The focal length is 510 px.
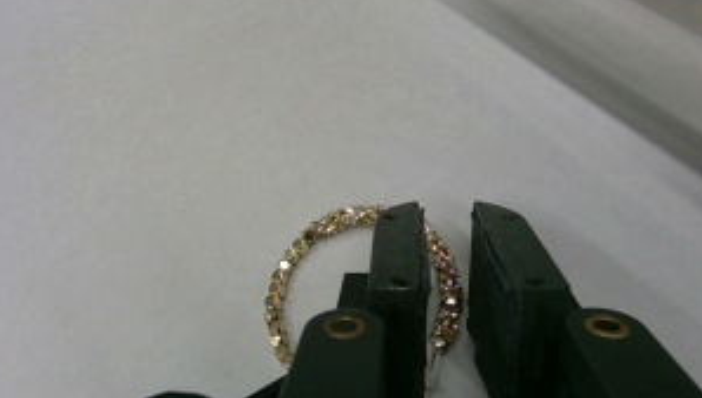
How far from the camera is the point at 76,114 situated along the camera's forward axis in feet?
0.54

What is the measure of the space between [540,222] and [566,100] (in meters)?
0.04

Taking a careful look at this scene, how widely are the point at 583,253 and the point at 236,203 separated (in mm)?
84

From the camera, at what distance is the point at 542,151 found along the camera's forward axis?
4.77 inches

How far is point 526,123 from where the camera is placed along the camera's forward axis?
0.13 metres

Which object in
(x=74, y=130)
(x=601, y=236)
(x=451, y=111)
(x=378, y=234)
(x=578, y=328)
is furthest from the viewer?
(x=74, y=130)

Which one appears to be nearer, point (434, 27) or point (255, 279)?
point (255, 279)

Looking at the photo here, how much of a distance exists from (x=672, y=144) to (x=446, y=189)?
0.179ft

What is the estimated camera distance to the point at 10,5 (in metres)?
0.20

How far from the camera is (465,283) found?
0.317 feet

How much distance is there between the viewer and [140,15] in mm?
181

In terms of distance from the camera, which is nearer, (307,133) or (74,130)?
(307,133)

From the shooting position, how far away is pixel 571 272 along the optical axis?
10.6 cm

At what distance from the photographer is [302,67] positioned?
0.500 feet

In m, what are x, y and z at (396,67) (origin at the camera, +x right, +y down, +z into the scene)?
(0.013, -0.037, 0.144)

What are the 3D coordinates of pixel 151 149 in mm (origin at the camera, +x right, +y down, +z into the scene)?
(-55, -14, 149)

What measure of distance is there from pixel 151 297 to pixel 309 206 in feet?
0.14
